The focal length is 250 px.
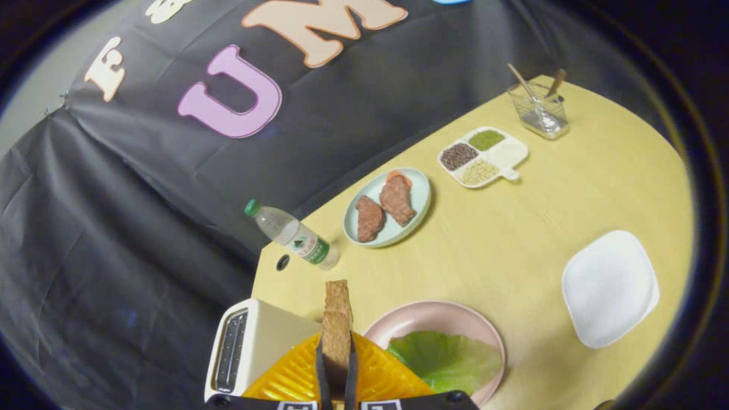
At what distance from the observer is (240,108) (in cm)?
62.2

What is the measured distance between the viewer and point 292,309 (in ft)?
1.559

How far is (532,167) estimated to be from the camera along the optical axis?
0.379 metres

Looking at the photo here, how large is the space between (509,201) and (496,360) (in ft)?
0.922

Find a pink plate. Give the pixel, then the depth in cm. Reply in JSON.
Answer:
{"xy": [446, 315], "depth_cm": 27.1}

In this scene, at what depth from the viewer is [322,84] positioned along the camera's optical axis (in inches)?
24.05

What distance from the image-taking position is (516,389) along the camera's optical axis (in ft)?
0.505

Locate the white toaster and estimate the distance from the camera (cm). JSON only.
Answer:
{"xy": [247, 345], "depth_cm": 22.2}

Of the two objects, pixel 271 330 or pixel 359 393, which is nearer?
pixel 359 393

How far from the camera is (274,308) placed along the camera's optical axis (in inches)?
11.55

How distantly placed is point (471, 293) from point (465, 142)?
0.384 m

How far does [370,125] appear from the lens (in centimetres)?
70.7

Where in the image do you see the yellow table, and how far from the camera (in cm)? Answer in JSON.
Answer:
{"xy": [514, 243], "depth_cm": 30.7}

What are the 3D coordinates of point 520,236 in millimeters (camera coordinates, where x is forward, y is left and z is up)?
(309, -231, -44)

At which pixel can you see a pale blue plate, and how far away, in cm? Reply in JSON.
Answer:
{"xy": [418, 202], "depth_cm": 48.0}

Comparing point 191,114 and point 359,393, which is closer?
point 359,393

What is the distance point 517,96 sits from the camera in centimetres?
40.5

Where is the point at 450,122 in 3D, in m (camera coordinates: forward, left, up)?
(0.704, -0.271, 0.301)

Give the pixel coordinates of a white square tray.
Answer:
(609, 287)

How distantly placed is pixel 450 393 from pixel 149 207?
95.1cm

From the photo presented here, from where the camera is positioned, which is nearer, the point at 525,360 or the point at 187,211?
the point at 525,360

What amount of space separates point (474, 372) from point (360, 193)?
0.495m

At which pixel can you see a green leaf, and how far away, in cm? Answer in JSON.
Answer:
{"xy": [446, 360], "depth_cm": 22.5}
